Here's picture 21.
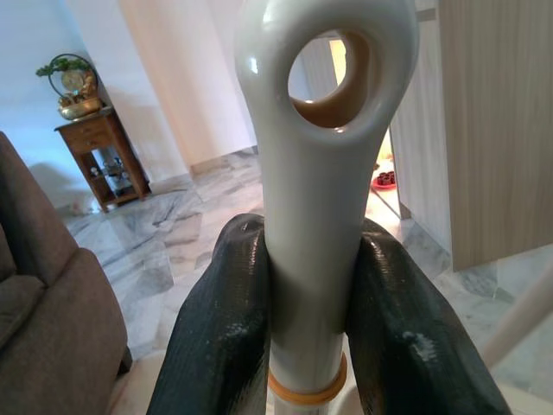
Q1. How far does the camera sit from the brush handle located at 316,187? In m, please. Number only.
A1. 0.062

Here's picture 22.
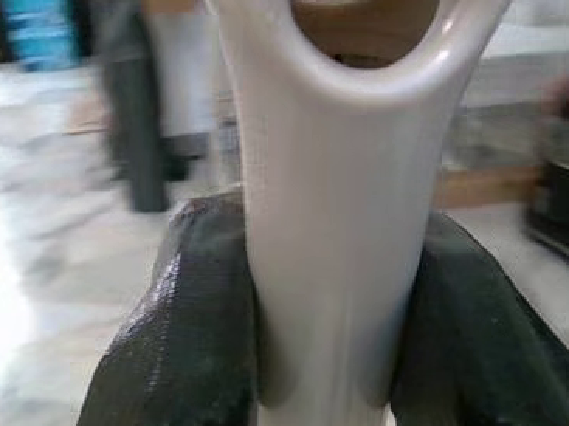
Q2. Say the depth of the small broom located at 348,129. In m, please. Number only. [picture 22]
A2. 0.059

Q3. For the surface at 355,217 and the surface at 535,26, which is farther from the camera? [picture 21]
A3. surface at 535,26

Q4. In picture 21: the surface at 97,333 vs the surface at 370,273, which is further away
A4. surface at 97,333

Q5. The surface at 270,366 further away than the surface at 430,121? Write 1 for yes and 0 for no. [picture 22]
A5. 1

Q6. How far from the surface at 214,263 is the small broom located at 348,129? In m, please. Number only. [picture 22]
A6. 0.023

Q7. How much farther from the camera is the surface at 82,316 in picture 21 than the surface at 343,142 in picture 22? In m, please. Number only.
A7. 0.850

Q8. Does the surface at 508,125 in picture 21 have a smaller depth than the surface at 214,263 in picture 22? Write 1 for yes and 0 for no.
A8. 0

